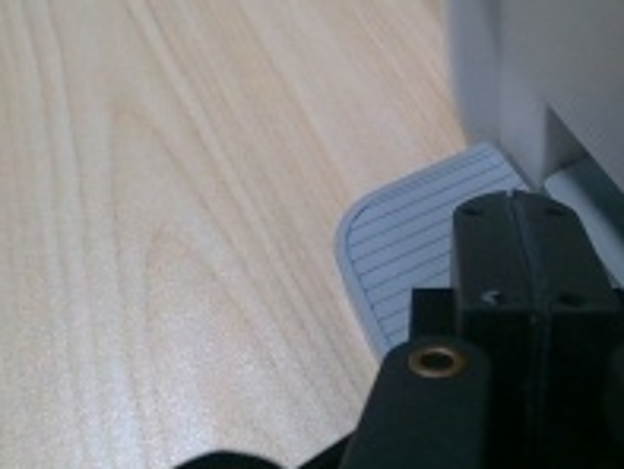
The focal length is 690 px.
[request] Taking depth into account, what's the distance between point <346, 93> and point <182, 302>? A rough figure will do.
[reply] About 0.06 metres.
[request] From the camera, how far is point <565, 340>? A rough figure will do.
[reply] About 0.07 metres.
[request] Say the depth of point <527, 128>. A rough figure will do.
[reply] About 0.10 metres.
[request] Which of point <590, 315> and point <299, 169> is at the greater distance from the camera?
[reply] Point <299, 169>.
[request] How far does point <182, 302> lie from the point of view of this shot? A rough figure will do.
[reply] About 0.14 metres.
